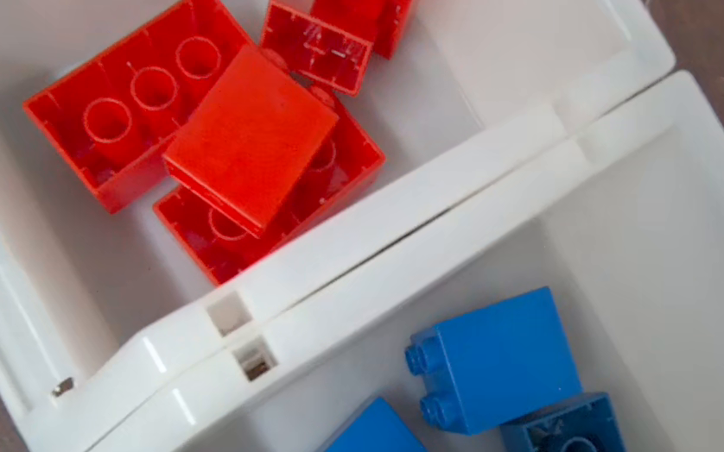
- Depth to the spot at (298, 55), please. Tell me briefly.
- I'd say 0.188 m.
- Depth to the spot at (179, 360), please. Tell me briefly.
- I'd say 0.111 m.
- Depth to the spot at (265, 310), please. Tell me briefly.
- I'd say 0.117 m.
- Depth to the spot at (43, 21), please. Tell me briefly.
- I'd say 0.185 m.
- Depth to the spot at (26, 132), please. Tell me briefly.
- I'd say 0.196 m.
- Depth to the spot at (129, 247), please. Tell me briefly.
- I'd say 0.192 m.
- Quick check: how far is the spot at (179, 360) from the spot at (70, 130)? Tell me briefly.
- Approximately 0.098 m.
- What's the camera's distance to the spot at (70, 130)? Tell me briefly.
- Depth: 0.181 m.
